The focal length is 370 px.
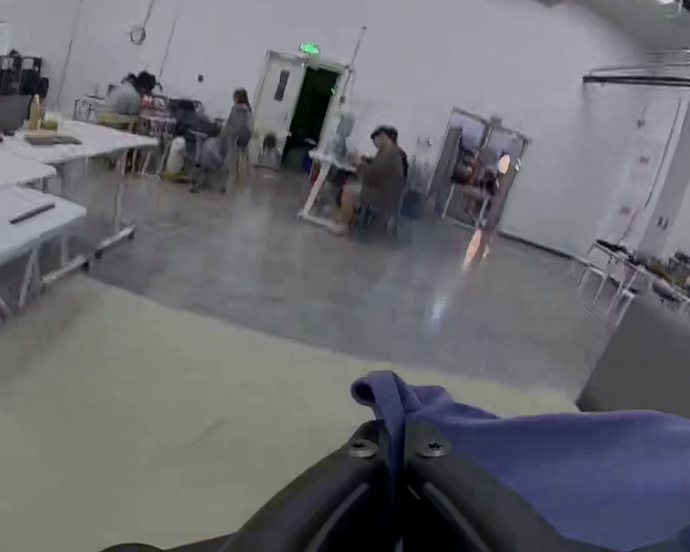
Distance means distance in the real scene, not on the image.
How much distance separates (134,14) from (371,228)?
20.480 ft

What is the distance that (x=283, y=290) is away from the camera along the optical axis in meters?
2.67

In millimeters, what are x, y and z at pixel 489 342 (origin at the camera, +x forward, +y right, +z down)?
(2773, 1129, 538)

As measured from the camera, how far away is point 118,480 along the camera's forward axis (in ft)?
1.97

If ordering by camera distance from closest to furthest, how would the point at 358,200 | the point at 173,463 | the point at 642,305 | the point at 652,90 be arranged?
the point at 173,463 < the point at 642,305 < the point at 358,200 < the point at 652,90

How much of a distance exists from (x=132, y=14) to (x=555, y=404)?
8.44 metres

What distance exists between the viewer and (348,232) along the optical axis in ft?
14.36

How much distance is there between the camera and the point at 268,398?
3.177ft

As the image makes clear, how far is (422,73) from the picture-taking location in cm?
597.2

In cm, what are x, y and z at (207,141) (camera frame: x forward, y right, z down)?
(399.1, -161.8, -151.4)

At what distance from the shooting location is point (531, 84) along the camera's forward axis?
19.441ft

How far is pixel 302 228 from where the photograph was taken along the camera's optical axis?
13.324ft

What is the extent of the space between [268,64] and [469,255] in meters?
4.78

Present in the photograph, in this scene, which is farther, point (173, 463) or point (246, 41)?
point (246, 41)

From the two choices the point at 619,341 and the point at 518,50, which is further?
the point at 518,50

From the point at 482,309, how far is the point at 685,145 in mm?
6227

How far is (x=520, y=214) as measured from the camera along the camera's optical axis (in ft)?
22.90

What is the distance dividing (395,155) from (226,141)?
78.42 inches

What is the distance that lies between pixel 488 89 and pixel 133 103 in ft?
19.20

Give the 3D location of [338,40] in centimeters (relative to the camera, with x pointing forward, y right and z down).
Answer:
(575.7, -21.7, -412.3)

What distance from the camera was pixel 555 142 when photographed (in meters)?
6.34

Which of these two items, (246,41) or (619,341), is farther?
(246,41)

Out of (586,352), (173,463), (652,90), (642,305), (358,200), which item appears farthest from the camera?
(652,90)
